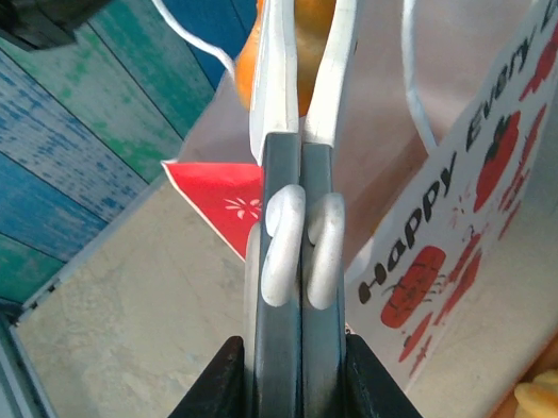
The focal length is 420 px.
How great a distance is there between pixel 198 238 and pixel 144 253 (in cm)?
7.2

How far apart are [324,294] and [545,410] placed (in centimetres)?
28.0

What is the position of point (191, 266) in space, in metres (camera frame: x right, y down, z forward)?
(-0.098, 0.065, 0.471)

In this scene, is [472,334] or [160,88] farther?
[160,88]

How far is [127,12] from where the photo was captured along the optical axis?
0.462m

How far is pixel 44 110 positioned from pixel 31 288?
265mm

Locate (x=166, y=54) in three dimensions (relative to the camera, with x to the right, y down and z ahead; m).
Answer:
(-0.139, -0.192, 0.522)

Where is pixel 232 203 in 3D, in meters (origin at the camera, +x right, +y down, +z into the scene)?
(-0.021, -0.002, 0.193)

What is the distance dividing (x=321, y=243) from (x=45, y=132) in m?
0.485

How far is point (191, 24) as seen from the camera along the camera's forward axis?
0.523 metres

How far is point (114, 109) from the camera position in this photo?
515mm

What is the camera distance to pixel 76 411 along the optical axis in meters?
0.433

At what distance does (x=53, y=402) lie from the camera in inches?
17.57

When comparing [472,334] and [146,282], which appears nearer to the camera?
[472,334]

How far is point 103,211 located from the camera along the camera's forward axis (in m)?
0.591

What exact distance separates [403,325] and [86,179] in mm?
463

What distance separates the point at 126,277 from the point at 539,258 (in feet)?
1.418

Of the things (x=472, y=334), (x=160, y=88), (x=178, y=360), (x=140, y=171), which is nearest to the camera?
(x=472, y=334)

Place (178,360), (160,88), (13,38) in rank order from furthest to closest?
(160,88) → (178,360) → (13,38)

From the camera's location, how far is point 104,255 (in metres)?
0.520

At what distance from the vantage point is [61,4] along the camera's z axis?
196 millimetres

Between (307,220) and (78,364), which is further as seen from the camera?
(78,364)

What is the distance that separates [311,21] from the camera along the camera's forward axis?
0.127 m
